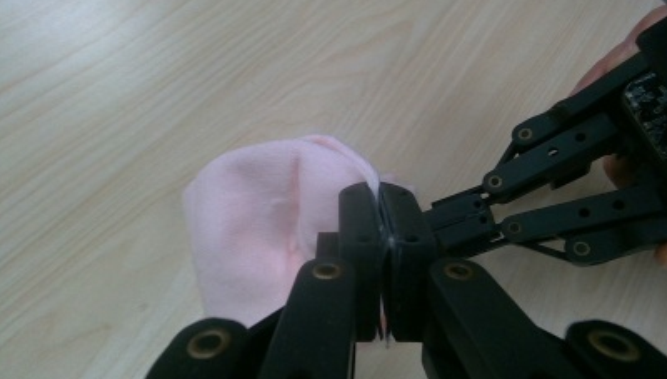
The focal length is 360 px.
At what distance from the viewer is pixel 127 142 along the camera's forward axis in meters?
0.186

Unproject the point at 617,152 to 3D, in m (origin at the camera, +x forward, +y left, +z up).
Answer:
(0.132, -0.106, 0.014)

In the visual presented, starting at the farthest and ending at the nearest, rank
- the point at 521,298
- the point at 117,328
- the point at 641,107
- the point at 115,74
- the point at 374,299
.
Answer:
the point at 115,74, the point at 521,298, the point at 117,328, the point at 641,107, the point at 374,299

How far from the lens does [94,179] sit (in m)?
0.176

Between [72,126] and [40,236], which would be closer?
[40,236]

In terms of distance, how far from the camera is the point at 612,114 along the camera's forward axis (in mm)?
128

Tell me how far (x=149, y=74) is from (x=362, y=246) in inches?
7.31

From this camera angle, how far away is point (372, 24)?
0.238m

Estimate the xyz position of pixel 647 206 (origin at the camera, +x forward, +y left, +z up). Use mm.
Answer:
(116, -103, -5)

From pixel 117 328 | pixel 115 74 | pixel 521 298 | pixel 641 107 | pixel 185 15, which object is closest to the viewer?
pixel 641 107

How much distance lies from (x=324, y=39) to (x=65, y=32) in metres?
0.149

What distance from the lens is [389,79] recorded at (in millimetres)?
220

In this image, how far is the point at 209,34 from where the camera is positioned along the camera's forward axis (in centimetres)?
22.0

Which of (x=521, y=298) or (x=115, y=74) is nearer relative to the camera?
(x=521, y=298)

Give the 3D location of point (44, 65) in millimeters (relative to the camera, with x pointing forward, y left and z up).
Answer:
(199, 158, 68)

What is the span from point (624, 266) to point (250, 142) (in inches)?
8.25

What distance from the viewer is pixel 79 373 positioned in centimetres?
14.4

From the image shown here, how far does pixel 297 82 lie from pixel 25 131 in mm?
141

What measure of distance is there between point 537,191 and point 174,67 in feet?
0.711

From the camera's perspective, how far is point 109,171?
179mm

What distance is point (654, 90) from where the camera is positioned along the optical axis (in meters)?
0.116

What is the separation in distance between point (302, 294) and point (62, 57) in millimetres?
222

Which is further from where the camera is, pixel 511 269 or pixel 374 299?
pixel 511 269
